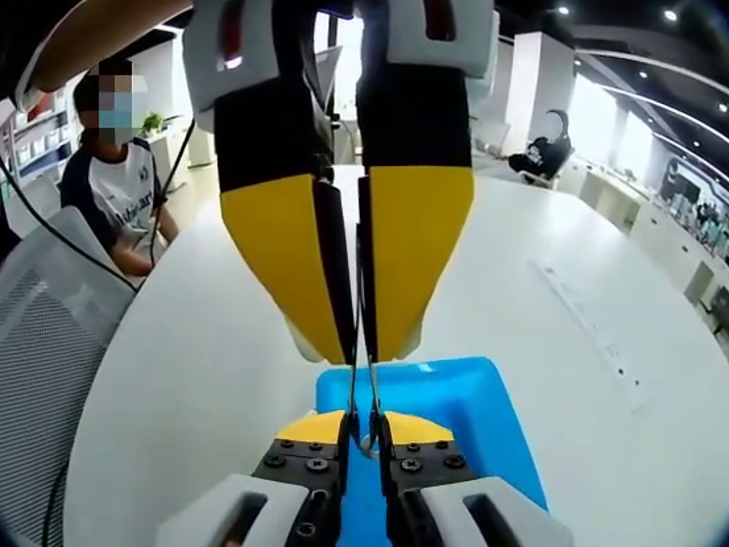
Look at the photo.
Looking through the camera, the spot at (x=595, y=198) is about 85 in away.
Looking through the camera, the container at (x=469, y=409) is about 7 in away.
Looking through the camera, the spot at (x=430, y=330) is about 11 in away.
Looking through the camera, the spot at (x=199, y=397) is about 7 in away.
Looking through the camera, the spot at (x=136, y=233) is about 24 in away.
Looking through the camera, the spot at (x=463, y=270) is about 14 in away.
